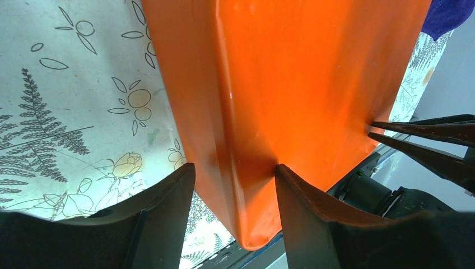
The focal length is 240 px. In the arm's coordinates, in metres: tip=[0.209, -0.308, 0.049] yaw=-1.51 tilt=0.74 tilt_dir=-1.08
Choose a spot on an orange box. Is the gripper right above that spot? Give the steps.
Orange box: pixel (282, 69)
Going straight down, the gripper lands at: (235, 167)
Error right in the picture ≈ 0.010 m
Error up in the picture ≈ 0.065 m
Picture right, in the arm's axes = (cos(yaw), sin(yaw)) = (cos(-1.51), sin(-1.51)) = (0.061, -0.998)
Picture up, in the arm's axes = (-sin(yaw), cos(yaw)) = (0.998, 0.061)
Move = error right · picture right + error up · picture up = 0.010 · (0.061, -0.998) + 0.065 · (0.998, 0.061) = (0.065, -0.006) m
Goal = tip + move = (0.209, -0.308) + (0.065, -0.006) = (0.274, -0.314) m
Distance to move = √(0.065² + (-0.006)²) = 0.065 m
Lined up (within 0.02 m)? 0.065 ≥ 0.02, so no
